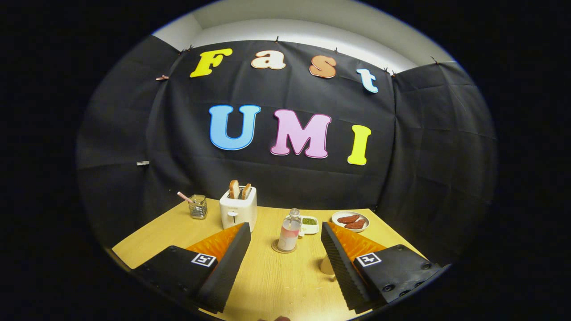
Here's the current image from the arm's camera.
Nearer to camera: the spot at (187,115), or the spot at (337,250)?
spot at (337,250)

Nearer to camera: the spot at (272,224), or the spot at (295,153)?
spot at (272,224)

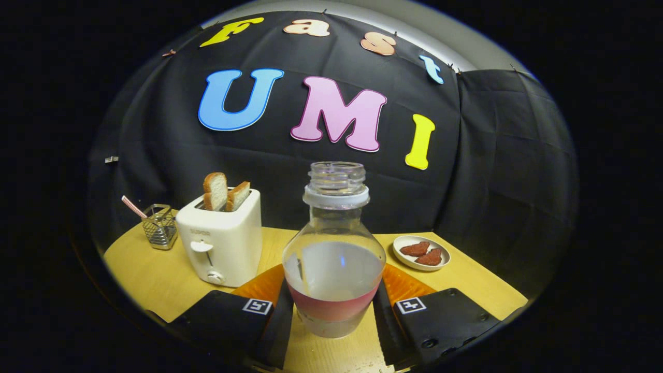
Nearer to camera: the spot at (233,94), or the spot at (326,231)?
spot at (326,231)

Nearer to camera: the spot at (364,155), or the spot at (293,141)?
spot at (293,141)

